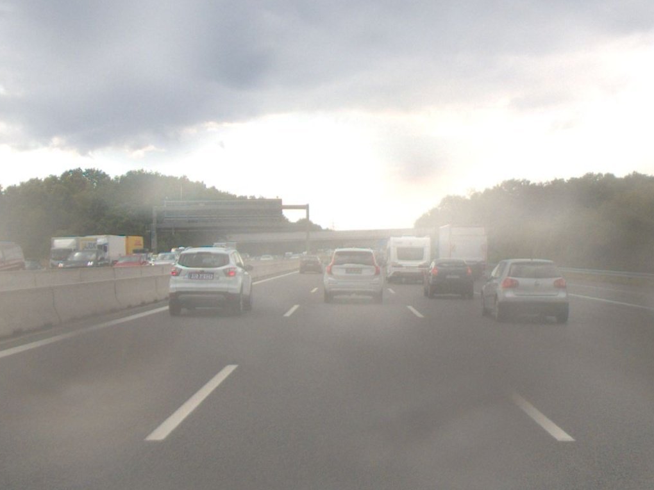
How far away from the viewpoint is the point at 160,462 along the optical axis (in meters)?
7.89

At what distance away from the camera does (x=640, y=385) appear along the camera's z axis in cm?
1251

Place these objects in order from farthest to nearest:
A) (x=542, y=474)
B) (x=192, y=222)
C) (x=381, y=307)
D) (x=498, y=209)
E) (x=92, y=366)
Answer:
1. (x=498, y=209)
2. (x=381, y=307)
3. (x=192, y=222)
4. (x=92, y=366)
5. (x=542, y=474)

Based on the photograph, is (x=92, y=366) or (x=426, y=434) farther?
(x=92, y=366)

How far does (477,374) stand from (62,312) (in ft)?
41.2

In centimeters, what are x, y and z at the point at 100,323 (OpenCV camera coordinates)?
(-500, 165, 2304)

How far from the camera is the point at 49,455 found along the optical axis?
317 inches

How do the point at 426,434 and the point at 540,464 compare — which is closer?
the point at 540,464

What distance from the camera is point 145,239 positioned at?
2394 cm

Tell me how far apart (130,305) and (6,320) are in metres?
10.5

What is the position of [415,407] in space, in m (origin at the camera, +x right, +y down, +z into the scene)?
(0.91, 1.59, 10.60)

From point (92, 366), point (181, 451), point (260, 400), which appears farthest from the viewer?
point (92, 366)

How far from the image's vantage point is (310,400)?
36.5 ft

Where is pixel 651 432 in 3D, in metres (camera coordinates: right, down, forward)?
(2.88, 1.58, 9.06)

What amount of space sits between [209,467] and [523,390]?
5.36 metres

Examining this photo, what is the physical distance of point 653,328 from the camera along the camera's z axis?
74.9ft

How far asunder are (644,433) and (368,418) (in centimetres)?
255

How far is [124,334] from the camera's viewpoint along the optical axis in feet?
65.8

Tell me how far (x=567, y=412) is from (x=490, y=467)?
2.85 m

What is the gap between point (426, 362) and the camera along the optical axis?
15340mm

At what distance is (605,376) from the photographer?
44.3 ft

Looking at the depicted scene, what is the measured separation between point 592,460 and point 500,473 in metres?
0.94

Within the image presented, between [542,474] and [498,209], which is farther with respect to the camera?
[498,209]
